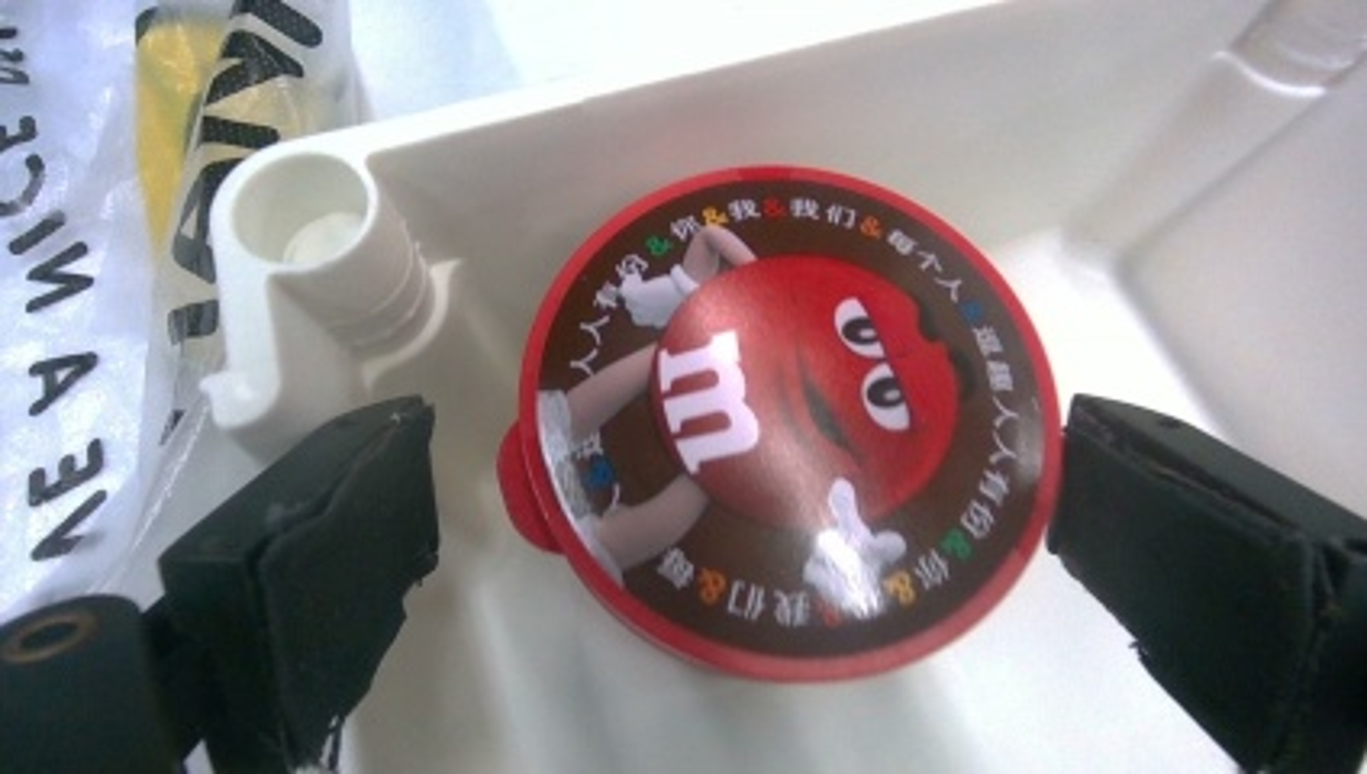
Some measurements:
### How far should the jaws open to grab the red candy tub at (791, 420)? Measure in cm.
around 6.2 cm

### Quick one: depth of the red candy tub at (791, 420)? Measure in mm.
around 78 mm

